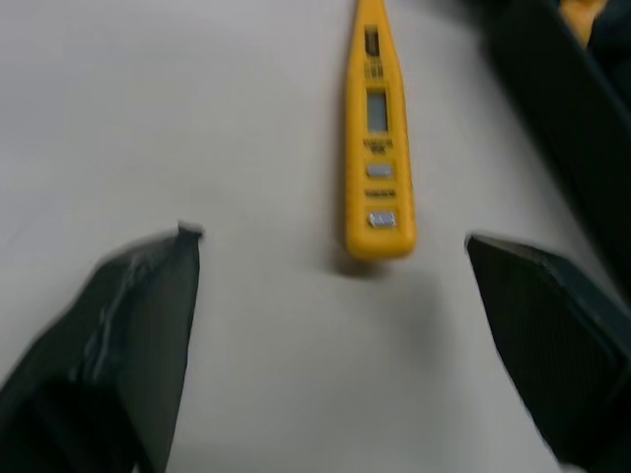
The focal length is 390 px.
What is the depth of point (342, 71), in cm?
13.4
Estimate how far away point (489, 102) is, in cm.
14.7
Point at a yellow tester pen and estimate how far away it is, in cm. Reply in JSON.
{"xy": [380, 197], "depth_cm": 11.0}
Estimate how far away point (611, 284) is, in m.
0.131
